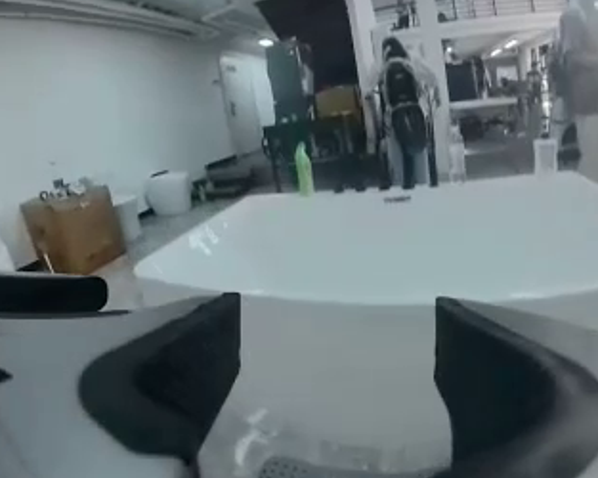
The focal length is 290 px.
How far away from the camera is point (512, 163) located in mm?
2683

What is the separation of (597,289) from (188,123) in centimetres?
472.5

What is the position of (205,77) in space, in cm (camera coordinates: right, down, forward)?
(-166.0, -260.9, 426.9)

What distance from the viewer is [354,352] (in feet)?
2.026

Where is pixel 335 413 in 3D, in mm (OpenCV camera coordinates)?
(84, 467, 746)

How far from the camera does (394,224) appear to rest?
0.945 m

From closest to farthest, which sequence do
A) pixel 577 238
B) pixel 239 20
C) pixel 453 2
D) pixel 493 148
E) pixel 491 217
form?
pixel 577 238
pixel 491 217
pixel 493 148
pixel 239 20
pixel 453 2

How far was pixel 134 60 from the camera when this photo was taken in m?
3.057

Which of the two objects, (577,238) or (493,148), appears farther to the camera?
(493,148)

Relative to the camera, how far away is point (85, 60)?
2.501m

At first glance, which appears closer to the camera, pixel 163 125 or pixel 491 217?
pixel 491 217

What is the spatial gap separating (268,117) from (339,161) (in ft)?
10.453

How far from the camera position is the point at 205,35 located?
3.690m

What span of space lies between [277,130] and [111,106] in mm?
2060

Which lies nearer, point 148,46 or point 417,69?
point 417,69

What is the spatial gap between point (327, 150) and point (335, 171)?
0.286 meters

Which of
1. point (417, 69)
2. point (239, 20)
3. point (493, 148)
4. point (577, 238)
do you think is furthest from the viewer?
point (239, 20)

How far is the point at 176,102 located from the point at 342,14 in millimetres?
2794

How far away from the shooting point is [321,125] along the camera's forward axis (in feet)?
10.322

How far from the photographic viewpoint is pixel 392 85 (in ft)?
6.710

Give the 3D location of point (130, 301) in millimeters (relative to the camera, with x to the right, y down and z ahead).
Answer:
(-1103, 446, 1863)

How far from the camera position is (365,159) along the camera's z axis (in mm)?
3313

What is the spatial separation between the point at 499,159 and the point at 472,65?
122.5 centimetres
